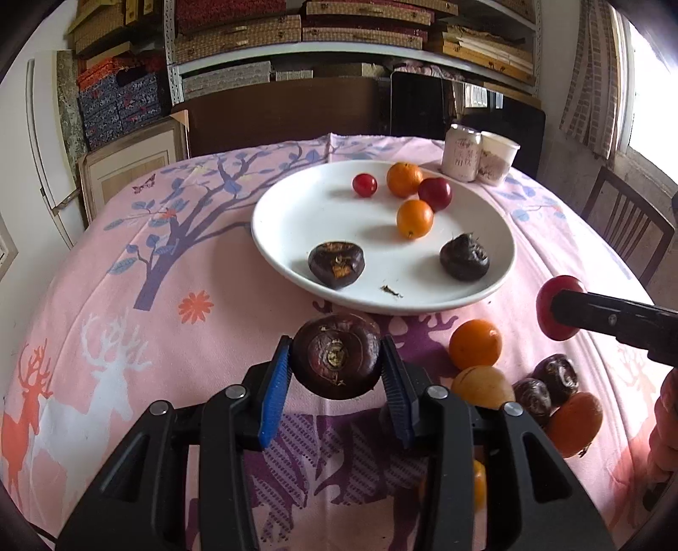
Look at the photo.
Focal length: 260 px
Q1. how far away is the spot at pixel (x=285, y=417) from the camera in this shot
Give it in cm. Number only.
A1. 13.4

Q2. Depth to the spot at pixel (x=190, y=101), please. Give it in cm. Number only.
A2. 77.5

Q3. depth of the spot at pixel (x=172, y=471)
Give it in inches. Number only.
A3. 1.8

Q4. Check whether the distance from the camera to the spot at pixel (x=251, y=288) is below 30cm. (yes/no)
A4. yes

